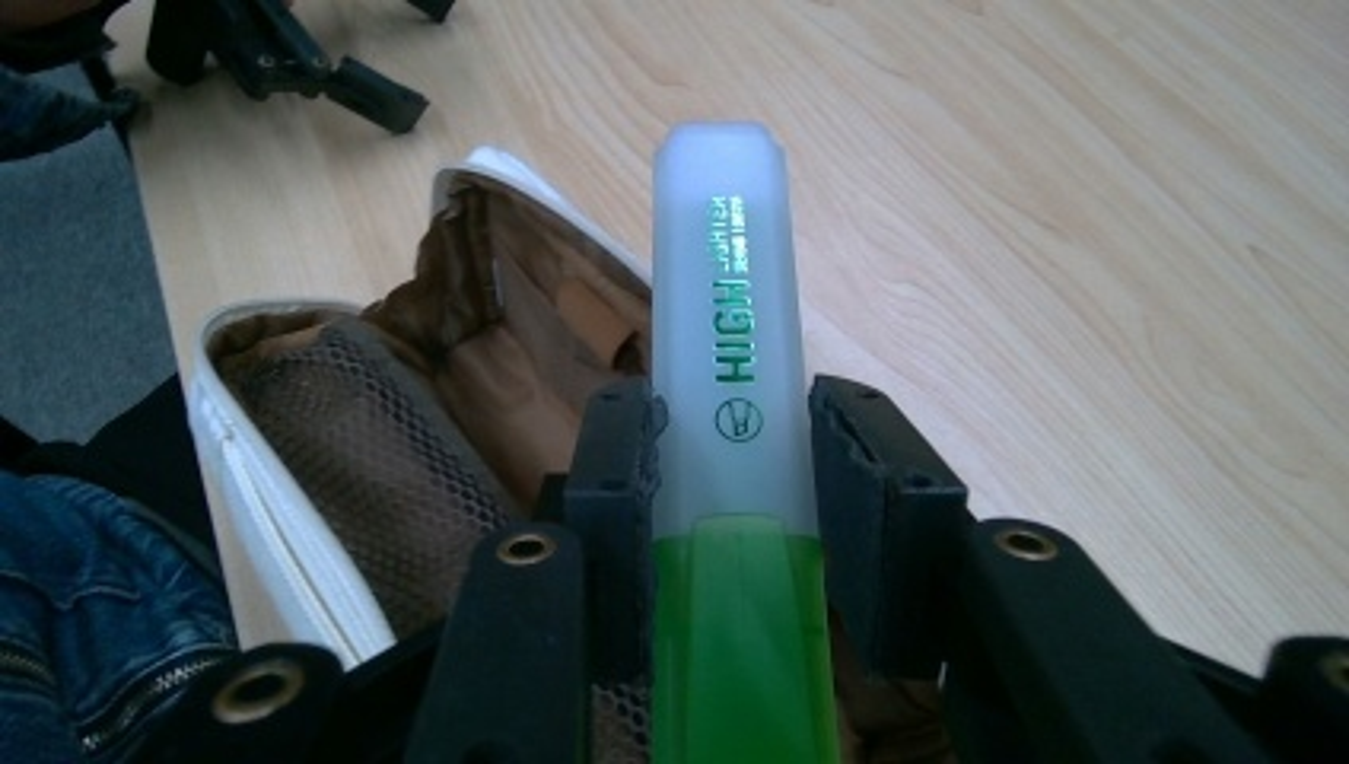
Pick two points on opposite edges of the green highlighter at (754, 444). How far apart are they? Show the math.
Actual size: about 1.8 cm
Opposite edges: (660, 444), (809, 444)
Size in pixels = 809 - 660 = 149 px
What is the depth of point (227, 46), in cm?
29.1
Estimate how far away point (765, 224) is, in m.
0.103
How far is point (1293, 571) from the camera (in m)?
0.229
